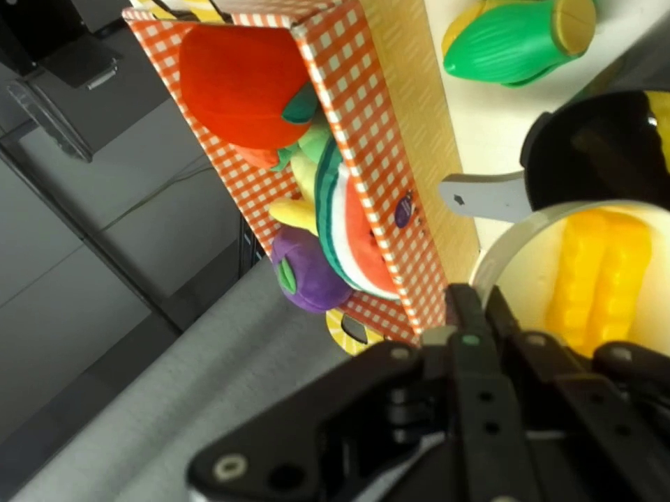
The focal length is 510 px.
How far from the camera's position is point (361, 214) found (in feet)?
1.019

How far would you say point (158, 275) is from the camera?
2.704m

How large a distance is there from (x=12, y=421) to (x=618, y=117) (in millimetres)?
2876

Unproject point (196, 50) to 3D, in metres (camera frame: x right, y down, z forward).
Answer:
(-0.074, -0.108, 0.282)

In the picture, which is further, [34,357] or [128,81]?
[34,357]

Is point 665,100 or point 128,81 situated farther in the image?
point 128,81

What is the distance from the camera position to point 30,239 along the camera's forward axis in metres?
2.278

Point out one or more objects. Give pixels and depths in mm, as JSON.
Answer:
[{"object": "yellow portion", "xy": [601, 279], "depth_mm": 175}, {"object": "purple toy", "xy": [311, 272], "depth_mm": 408}, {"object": "green toy", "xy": [510, 43], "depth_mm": 217}, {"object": "watermelon slice", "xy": [343, 226], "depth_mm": 318}, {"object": "red toy", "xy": [238, 84], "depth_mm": 278}, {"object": "red-checked box", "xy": [363, 129], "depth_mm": 268}]

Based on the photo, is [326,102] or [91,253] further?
[91,253]

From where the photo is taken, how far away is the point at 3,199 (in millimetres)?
2175

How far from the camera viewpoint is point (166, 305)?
2791 mm

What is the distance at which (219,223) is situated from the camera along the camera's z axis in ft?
9.229

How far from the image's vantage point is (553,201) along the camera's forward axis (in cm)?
22.2

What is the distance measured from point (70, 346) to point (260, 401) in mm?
1547

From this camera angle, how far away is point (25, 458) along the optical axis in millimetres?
2549

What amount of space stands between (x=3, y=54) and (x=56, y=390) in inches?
62.42

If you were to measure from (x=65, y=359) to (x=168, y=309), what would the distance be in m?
0.511

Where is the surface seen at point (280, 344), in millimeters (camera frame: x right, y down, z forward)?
(-154, 268, 1478)
